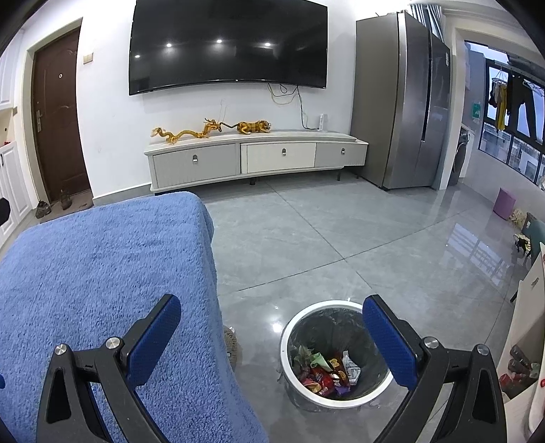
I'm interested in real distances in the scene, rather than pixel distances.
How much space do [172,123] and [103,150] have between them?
1.962 ft

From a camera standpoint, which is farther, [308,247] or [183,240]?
[308,247]

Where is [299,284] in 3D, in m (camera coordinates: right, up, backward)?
(0.111, -0.257, -0.856)

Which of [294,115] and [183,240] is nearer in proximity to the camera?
[183,240]

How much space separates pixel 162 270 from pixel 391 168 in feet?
6.343

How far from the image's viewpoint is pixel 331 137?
1.682m

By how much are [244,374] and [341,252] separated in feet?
2.414

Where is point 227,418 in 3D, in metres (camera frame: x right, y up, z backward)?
(-0.036, -0.151, -0.114)

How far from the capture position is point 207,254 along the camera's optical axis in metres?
0.323

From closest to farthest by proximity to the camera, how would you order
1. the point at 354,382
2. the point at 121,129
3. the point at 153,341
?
the point at 153,341 → the point at 354,382 → the point at 121,129

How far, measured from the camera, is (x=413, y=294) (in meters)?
0.789

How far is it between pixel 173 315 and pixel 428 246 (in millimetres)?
1447

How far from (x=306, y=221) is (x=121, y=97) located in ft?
5.267

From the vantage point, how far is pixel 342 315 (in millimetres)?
456

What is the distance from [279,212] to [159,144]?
0.986 metres

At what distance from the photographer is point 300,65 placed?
1445mm

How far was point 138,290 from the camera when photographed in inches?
8.45

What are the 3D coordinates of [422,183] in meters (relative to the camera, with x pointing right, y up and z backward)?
(1.649, 0.447, -1.950)

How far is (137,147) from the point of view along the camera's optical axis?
1.359m

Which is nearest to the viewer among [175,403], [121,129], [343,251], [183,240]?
[175,403]

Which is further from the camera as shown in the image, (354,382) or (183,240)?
(354,382)

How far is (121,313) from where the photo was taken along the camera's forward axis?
18.4 centimetres

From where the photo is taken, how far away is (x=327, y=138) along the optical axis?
5.477 ft
